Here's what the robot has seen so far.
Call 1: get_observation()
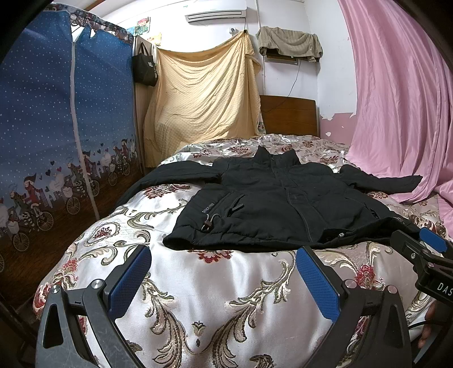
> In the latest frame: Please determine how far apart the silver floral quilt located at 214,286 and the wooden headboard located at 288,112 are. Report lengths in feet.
7.0 ft
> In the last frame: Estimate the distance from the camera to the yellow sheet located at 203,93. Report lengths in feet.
5.0 ft
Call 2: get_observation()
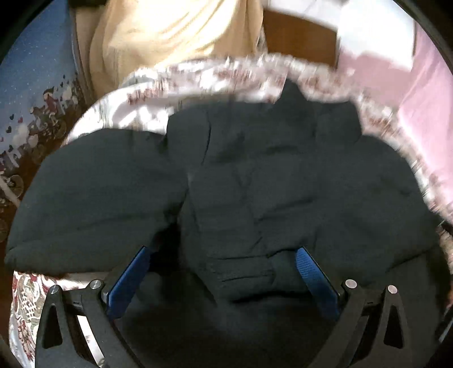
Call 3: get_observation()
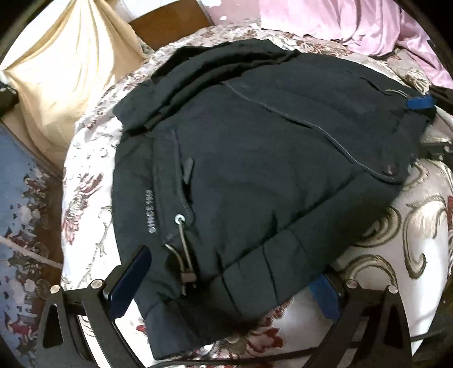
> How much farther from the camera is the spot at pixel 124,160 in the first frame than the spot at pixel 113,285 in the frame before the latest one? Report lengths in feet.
3.4 ft
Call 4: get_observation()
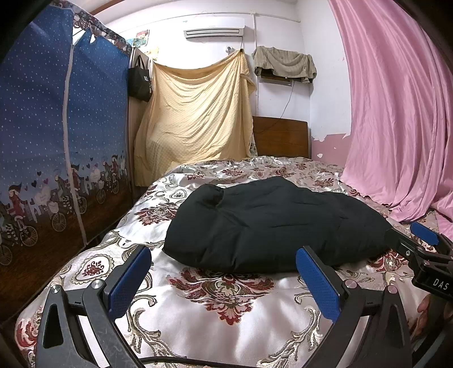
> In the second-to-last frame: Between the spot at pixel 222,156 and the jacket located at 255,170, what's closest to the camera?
The jacket located at 255,170
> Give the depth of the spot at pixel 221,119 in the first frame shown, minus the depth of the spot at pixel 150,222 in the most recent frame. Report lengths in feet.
3.8 ft
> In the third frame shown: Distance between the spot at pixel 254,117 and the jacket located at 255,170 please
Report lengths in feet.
0.3 ft
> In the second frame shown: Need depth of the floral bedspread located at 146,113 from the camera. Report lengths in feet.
1.0 ft
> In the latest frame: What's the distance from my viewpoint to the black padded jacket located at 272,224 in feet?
1.0 ft
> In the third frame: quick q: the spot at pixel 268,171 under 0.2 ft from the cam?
No
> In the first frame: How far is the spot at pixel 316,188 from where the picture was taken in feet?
1.7 ft
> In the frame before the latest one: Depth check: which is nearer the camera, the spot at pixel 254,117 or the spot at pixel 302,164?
The spot at pixel 302,164
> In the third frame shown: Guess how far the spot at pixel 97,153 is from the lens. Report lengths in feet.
1.1 ft
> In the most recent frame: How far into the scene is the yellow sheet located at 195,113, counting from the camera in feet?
5.2 ft
